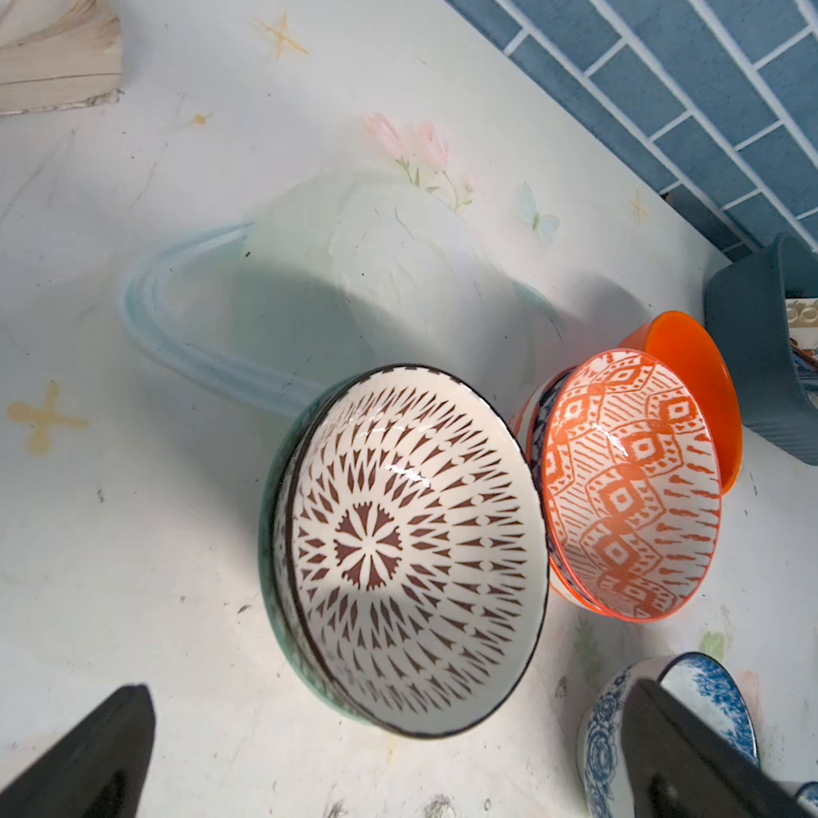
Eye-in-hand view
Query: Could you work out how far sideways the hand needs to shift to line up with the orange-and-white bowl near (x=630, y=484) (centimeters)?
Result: 13.8 cm to the right
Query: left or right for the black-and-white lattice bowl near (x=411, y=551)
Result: Right
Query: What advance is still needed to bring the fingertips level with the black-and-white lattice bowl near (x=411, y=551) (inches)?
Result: 4.0 in
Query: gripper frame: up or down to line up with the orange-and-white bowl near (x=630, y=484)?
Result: Down
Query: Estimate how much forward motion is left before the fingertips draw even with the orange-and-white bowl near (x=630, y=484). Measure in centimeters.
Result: 16.4 cm
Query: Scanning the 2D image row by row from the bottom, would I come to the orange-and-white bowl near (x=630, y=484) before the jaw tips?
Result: No
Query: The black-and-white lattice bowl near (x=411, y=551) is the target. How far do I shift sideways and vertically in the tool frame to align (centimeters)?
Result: 1.2 cm to the right / 5.9 cm down
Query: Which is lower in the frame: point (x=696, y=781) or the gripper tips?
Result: Point (x=696, y=781)
